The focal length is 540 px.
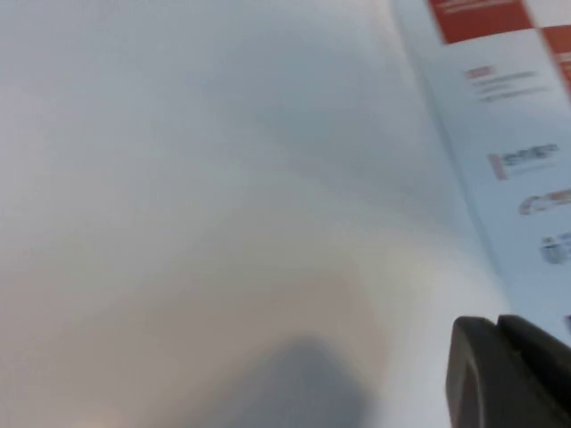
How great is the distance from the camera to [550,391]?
0.084 metres

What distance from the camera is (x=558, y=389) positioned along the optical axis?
0.276ft

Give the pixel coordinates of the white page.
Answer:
(222, 177)

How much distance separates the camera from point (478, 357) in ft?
0.307
